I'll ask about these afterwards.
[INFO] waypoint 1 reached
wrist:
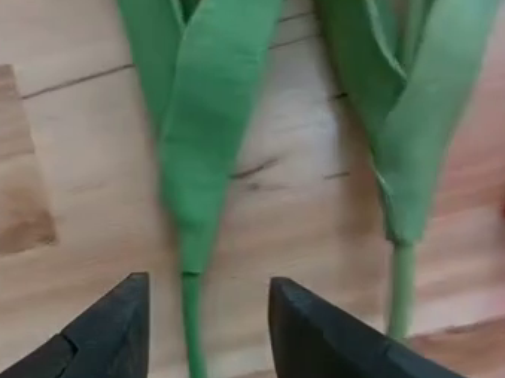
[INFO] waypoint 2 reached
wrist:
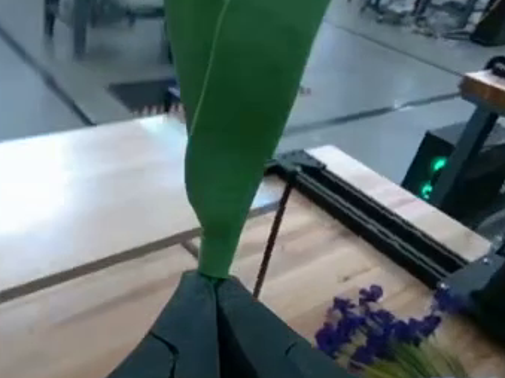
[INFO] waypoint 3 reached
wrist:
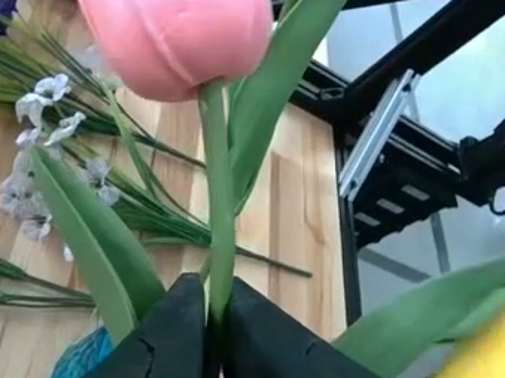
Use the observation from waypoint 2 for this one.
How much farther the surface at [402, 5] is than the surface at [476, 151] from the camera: 403.2 centimetres.
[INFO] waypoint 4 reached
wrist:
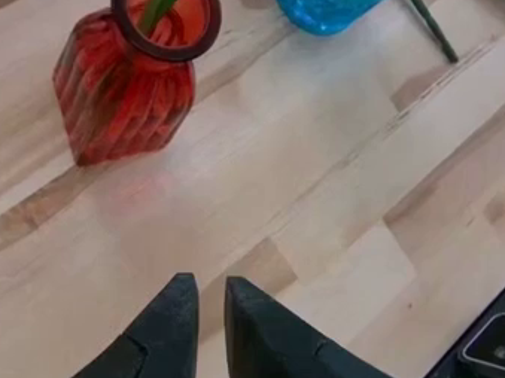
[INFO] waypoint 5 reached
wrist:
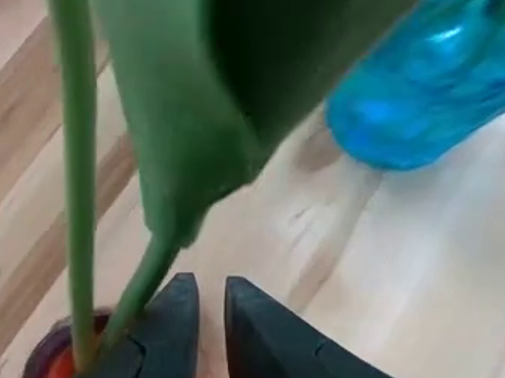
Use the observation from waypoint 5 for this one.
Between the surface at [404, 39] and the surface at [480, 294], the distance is 12.1 centimetres.
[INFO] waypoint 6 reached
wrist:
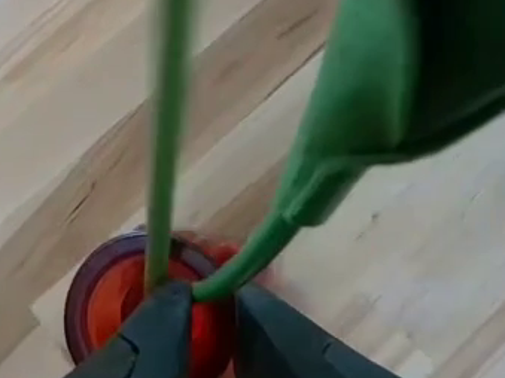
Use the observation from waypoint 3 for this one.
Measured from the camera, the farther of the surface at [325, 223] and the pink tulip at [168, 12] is the surface at [325, 223].
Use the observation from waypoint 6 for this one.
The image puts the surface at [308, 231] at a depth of 20.2 centimetres.
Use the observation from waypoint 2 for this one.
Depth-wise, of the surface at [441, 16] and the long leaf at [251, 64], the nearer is the long leaf at [251, 64].
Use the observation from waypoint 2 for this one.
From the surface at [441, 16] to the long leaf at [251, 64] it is 635.6 centimetres.
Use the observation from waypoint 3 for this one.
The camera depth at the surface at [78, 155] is 34.4 centimetres.
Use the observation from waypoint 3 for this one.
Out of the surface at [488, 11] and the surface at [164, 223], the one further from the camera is the surface at [488, 11].
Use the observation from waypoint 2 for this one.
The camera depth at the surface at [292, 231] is 69.8 centimetres.
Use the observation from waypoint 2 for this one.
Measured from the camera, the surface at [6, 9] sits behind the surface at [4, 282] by 377.5 centimetres.
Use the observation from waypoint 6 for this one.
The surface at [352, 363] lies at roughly 6.9 centimetres from the camera.
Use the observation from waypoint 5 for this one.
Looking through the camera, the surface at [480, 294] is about 22.7 centimetres away.
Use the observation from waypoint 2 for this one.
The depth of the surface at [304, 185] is 79.2 centimetres.
